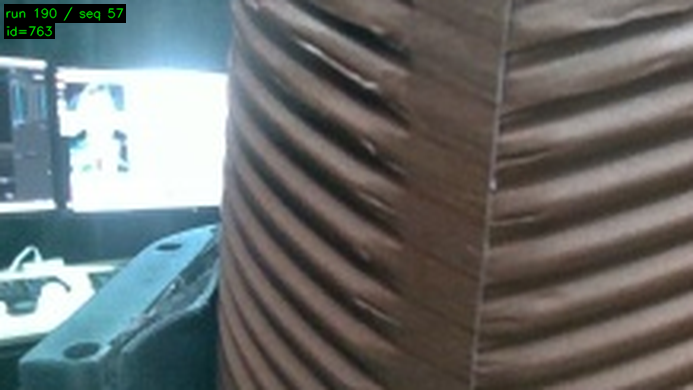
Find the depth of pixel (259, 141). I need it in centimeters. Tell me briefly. Estimated at 6.1 cm.
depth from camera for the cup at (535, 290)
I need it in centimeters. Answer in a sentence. It's 4.9 cm away.
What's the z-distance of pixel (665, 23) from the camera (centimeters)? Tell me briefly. Somewhere near 4.7 cm.
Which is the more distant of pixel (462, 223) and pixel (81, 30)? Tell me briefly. Looks like pixel (81, 30).
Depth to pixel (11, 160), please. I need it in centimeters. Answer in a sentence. I'd say 164.1 cm.
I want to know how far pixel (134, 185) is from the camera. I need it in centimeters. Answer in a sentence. It's roughly 176.1 cm from the lens.
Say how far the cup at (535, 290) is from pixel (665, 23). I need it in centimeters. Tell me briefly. Somewhere around 2.1 cm.
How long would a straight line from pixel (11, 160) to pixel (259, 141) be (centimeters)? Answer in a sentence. The distance is about 174.3 cm.
